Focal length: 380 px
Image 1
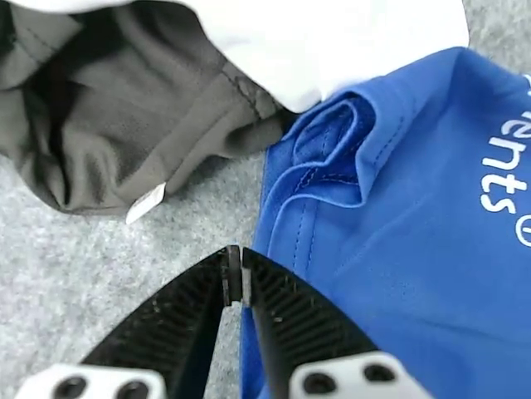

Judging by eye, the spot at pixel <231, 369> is 160 mm from the camera.
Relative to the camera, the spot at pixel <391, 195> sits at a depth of 146 mm.
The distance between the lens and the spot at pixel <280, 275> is 113 mm.
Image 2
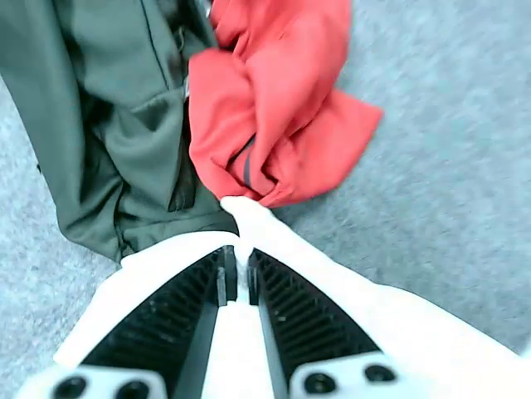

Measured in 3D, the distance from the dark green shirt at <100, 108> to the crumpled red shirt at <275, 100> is 125 mm.
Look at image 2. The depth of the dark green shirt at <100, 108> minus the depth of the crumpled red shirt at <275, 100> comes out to 41 mm.
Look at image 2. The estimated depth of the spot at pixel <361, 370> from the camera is 74 mm.
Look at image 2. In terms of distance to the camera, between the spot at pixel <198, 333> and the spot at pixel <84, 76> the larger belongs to the spot at pixel <84, 76>.
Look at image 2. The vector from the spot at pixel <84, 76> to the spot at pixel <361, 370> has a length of 236 mm.
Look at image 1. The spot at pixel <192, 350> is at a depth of 86 mm.
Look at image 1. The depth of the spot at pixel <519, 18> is 154 mm.
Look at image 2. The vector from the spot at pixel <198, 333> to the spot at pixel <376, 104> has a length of 255 mm.
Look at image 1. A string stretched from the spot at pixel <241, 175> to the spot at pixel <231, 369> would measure 82 mm.
